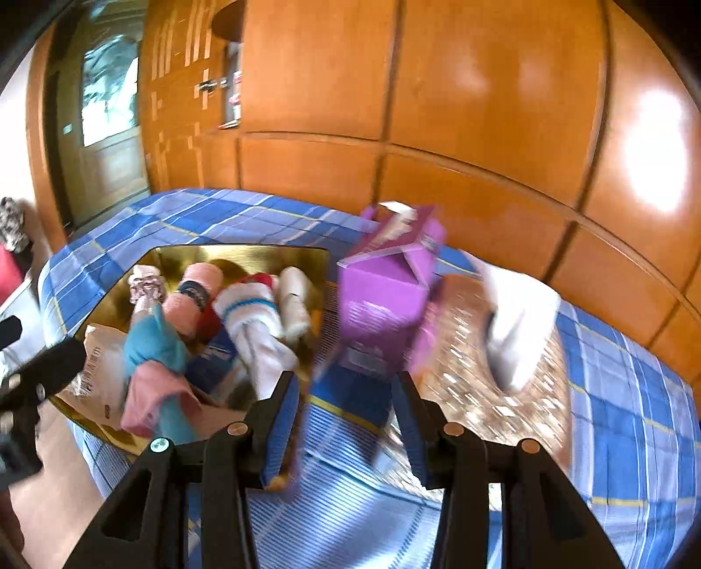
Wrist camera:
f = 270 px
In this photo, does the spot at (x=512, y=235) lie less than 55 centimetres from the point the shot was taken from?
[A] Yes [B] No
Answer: A
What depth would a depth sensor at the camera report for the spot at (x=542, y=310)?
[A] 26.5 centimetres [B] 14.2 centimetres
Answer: B
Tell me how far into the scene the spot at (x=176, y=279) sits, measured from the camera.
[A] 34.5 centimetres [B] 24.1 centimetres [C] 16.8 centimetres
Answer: A
